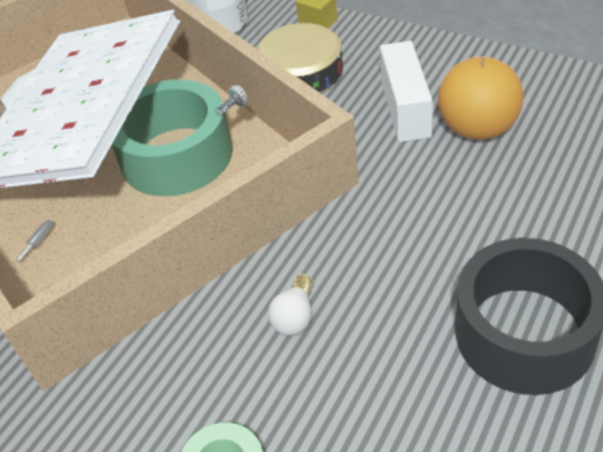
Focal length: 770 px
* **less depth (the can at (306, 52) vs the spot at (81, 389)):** the spot at (81, 389)
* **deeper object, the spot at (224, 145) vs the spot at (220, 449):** the spot at (224, 145)
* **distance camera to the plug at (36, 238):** 64.5 cm
